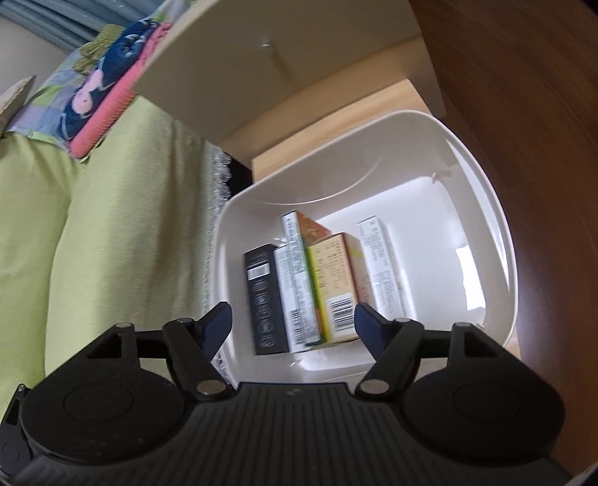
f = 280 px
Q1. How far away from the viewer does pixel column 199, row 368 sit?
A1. Roughly 6.4 centimeters from the viewpoint.

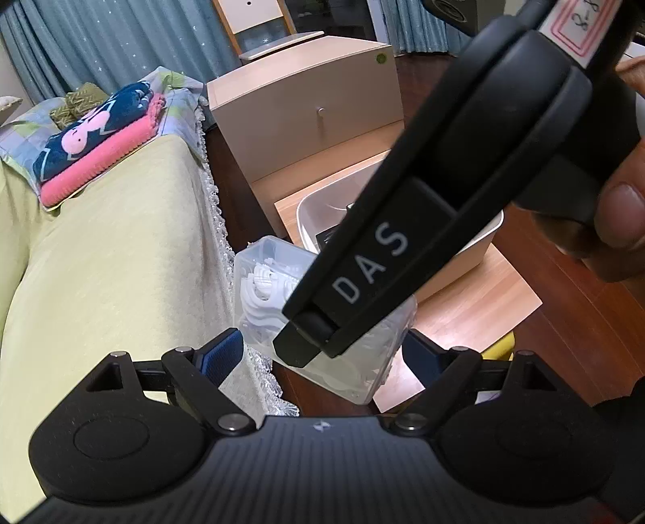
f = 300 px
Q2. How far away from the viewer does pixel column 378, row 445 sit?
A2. Roughly 5.3 centimeters from the viewpoint.

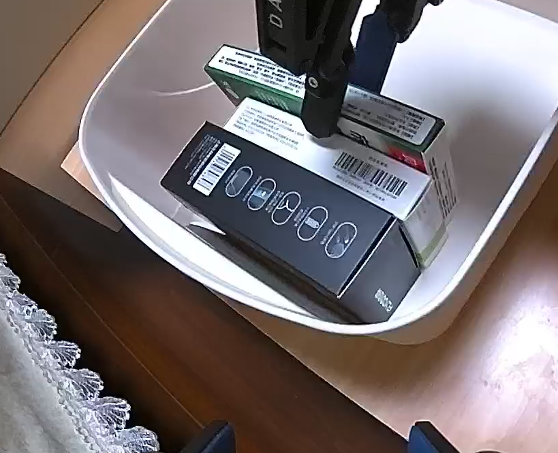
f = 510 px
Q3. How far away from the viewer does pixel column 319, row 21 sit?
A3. Roughly 16.0 centimeters from the viewpoint.

